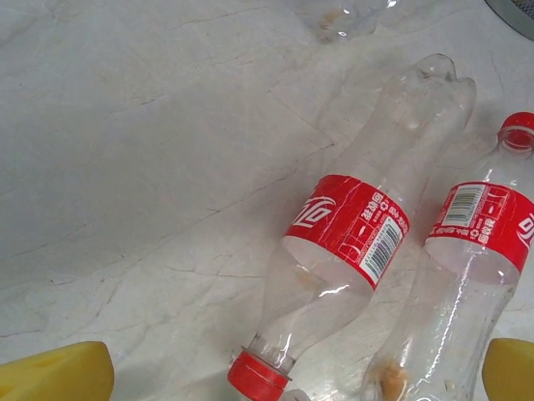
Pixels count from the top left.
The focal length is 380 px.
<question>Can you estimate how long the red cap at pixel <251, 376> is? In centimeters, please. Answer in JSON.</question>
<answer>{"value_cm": 2.9}</answer>
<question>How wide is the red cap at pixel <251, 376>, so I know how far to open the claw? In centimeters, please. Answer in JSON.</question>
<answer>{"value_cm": 1.7}</answer>
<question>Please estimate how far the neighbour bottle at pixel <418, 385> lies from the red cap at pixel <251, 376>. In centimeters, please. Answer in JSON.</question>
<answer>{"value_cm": 9.6}</answer>
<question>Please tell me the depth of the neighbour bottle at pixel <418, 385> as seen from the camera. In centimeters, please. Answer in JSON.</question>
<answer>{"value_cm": 21.2}</answer>
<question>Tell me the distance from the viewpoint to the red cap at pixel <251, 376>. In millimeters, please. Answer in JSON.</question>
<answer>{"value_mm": 188}</answer>
